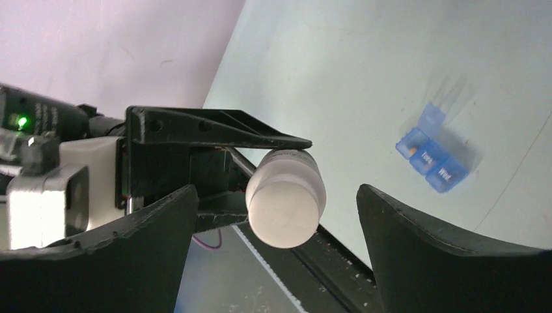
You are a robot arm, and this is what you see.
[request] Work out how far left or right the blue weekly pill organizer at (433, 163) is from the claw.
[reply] 0.192 metres to the right
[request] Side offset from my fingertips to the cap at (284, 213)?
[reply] 0.004 metres to the right
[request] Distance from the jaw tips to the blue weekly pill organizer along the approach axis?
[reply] 0.131 metres
